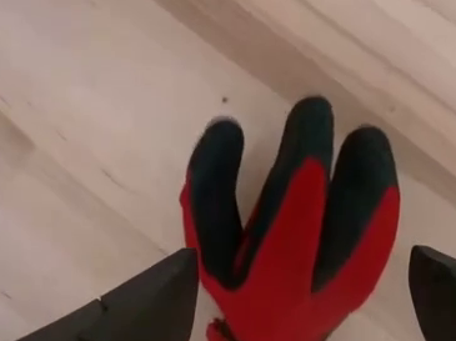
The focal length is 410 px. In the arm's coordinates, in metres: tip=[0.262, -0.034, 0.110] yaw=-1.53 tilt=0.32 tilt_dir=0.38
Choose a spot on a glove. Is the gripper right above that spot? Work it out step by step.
Glove: at (301, 267)
Where the gripper would land: (309, 235)
Error right in the picture ≈ -0.003 m
Error up in the picture ≈ -0.013 m
Picture right, in the arm's axes = (cos(yaw), sin(yaw)) = (cos(-1.53), sin(-1.53)) = (0.041, -0.999)
Picture up, in the arm's axes = (-sin(yaw), cos(yaw)) = (0.999, 0.041)
Move = error right × picture right + error up × picture up = -0.003 × (0.041, -0.999) + (-0.013) × (0.999, 0.041) = (-0.013, 0.002) m
Goal = tip + move = (0.262, -0.034) + (-0.013, 0.002) = (0.249, -0.032) m
Length of the move = √((-0.013)² + 0.002²) = 0.013 m
Lined up (within 0.02 m)? 0.013 < 0.02, so yes
